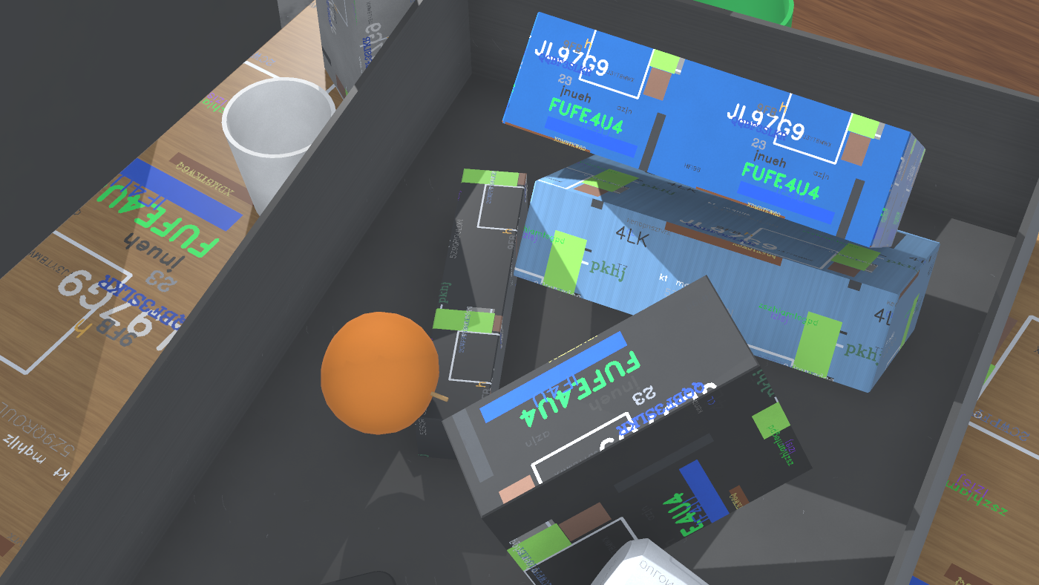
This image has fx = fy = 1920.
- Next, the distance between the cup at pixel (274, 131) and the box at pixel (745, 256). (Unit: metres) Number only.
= 0.359
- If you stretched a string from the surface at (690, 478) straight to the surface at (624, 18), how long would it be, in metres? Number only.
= 0.371
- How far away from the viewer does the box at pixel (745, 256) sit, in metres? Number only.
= 1.045
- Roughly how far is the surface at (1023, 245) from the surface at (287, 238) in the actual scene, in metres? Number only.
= 0.422
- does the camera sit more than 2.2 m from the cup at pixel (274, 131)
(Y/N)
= N
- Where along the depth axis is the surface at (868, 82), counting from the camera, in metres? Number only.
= 1.181
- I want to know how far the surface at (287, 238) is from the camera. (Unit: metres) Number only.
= 1.124
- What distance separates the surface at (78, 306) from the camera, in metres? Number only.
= 1.205
